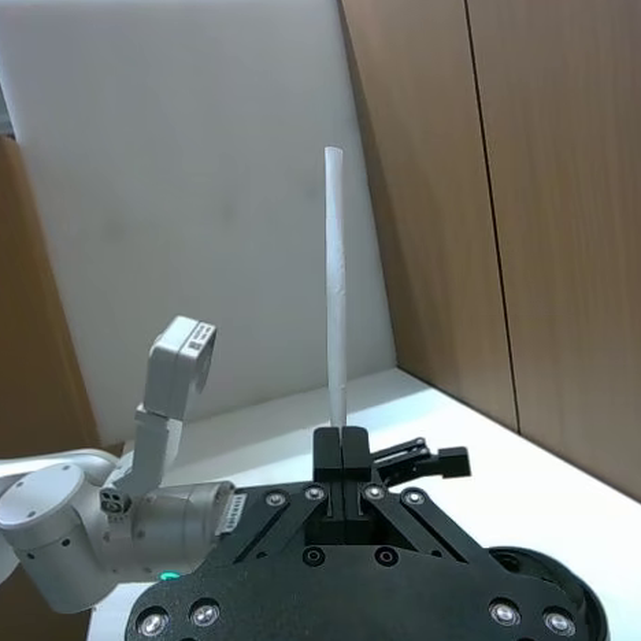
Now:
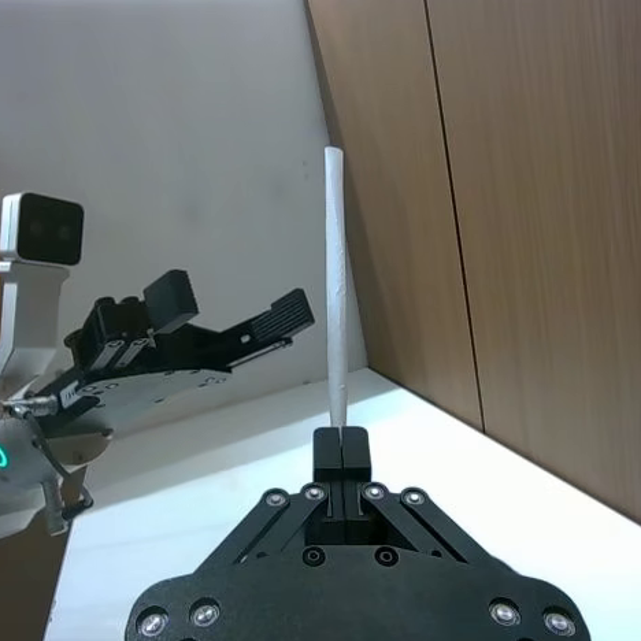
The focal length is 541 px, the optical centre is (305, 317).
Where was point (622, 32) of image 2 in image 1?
out of view
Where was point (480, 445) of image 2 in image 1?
[515, 446]
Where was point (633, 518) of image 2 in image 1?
out of view
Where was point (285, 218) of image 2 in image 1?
[316, 217]
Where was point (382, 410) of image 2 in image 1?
[412, 410]
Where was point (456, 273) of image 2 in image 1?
[493, 271]
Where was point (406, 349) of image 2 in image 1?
[437, 349]
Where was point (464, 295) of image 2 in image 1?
[501, 293]
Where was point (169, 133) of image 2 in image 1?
[202, 132]
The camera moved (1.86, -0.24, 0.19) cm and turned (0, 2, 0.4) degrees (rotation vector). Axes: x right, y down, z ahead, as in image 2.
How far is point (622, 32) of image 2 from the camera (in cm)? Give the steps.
Same point in image 1: out of view, so can't triangulate
Estimated depth ≈ 36.4 cm
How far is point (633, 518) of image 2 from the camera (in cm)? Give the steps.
Same point in image 1: out of view, so can't triangulate
Estimated depth ≈ 47.1 cm
